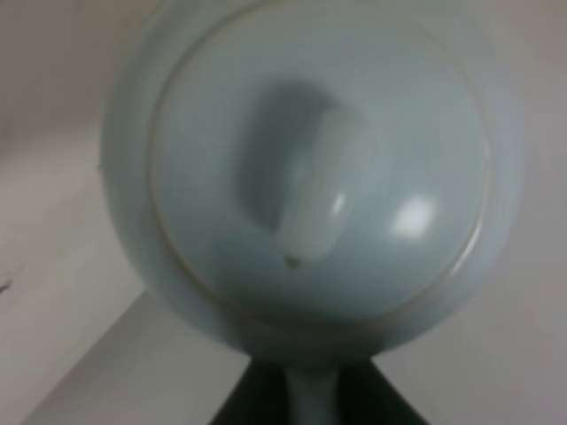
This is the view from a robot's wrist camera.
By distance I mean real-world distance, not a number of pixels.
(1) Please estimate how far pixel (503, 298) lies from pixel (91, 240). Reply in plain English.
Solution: Measured point to point, pixel (503, 298) and pixel (91, 240) are 341 millimeters apart.
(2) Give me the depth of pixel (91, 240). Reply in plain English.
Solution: The depth of pixel (91, 240) is 318 millimeters.
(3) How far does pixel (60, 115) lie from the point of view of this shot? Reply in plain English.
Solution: The distance from the camera to pixel (60, 115) is 199 millimeters.
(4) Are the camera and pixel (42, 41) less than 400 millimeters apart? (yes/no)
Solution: yes
